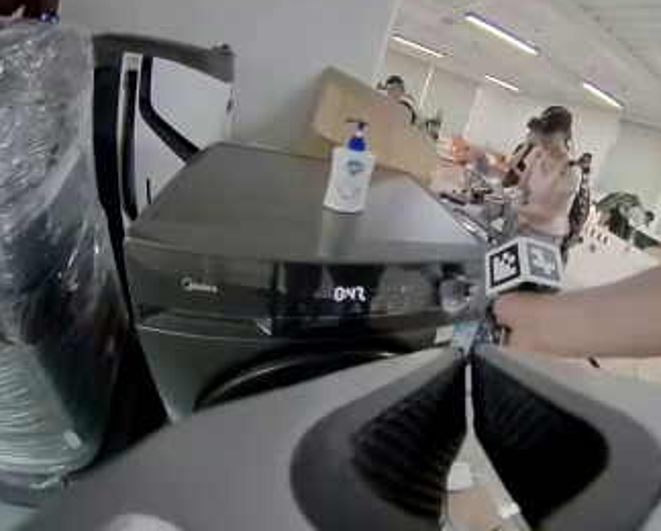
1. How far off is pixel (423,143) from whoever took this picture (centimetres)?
122.2 centimetres
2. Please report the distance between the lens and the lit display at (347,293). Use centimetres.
46.5 centimetres
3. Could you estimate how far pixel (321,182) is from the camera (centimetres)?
71.3 centimetres
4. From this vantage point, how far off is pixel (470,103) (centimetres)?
445.5 centimetres
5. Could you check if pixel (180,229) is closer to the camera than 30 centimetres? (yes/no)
No
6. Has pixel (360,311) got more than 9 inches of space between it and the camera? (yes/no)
Yes
